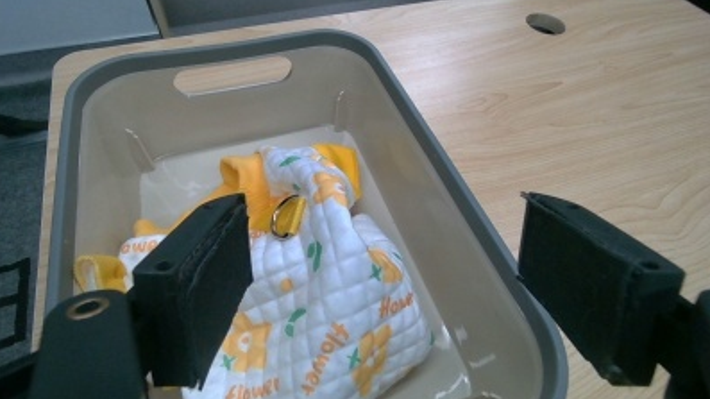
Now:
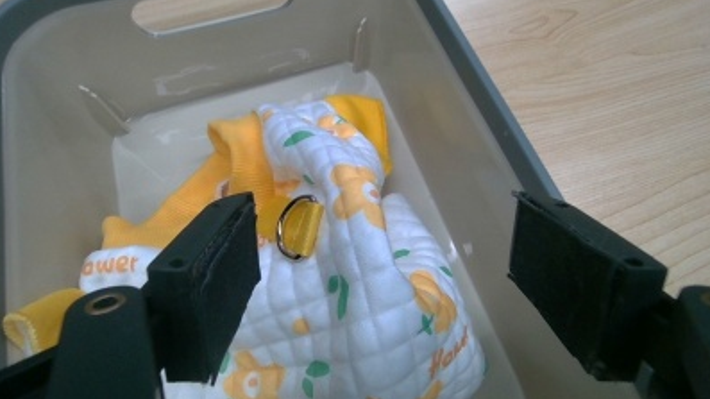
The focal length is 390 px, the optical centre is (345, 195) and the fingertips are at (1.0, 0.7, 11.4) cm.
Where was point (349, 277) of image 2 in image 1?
[322, 241]
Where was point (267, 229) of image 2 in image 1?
[263, 225]
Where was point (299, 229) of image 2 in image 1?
[288, 219]
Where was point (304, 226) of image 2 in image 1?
[292, 216]
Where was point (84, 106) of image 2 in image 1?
[127, 145]
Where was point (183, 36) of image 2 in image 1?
[208, 97]
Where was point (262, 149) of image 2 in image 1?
[262, 173]
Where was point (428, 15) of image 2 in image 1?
[387, 88]
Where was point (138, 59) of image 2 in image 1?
[173, 113]
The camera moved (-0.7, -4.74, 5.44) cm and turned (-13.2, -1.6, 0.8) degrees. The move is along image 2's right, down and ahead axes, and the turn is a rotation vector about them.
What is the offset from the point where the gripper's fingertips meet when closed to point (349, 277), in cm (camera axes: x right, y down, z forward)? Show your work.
Same point in image 1: (322, 241)
Lens distortion: small
With the camera's turn undone = (322, 241) rotated by (13.2, 1.6, -0.8) degrees = (333, 151)
Disparity in y = 151 − 277 = -126 px
Pixels from centre = 151 − 195 = -44 px
Depth = (focal length × move down − pixels from centre × move ahead) / disparity = (390 × (-4.74) − (-44) × 5.44) / (-126) = (-1848.6 − (-239.36)) / (-126) = -1609.24 / (-126) = 12.8 cm
Right of the camera = (x − centre x) × depth / focal length = (349 − 345) × 12.8 / 390 = 0.1 cm
Down from the camera = (y − centre y) × depth / focal length = (277 − 195) × 12.8 / 390 = 2.7 cm
From the fingertips = (right, down, depth) − fingertips = (0.1, 2.7, 12.8) − (1.0, 0.7, 11.4) = (-0.9, 2.0, 1.4) cm
Is that point where the fingertips would close? no
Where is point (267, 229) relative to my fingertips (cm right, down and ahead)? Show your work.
Same point in image 1: (263, 225)
Lens distortion: small
With the camera's turn undone = (263, 225) rotated by (13.2, 1.6, -0.8) degrees = (273, 136)
Disparity in y = 136 − 229 = -93 px
Pixels from centre = 136 − 195 = -59 px
Depth = (focal length × move down − pixels from centre × move ahead) / disparity = (390 × (-4.74) − (-59) × 5.44) / (-93) = (-1848.6 − (-320.96)) / (-93) = -1527.64 / (-93) = 16.4 cm
Right of the camera = (x − centre x) × depth / focal length = (267 − 345) × 16.4 / 390 = -3.3 cm
Down from the camera = (y − centre y) × depth / focal length = (229 − 195) × 16.4 / 390 = 1.4 cm
From the fingertips = (right, down, depth) − fingertips = (-3.3, 1.4, 16.4) − (1.0, 0.7, 11.4) = (-4.3, 0.7, 5.0) cm
Is that point where the fingertips would close? no
